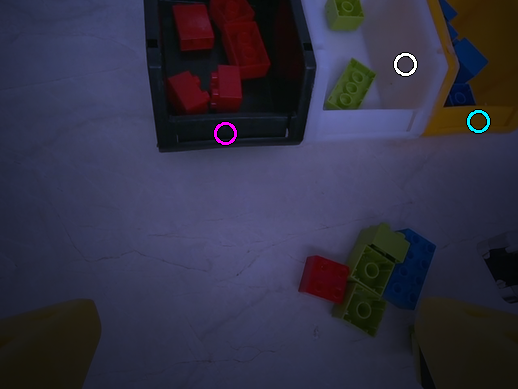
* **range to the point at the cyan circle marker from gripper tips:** 33.3 cm
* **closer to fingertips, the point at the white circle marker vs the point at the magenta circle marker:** The point at the magenta circle marker
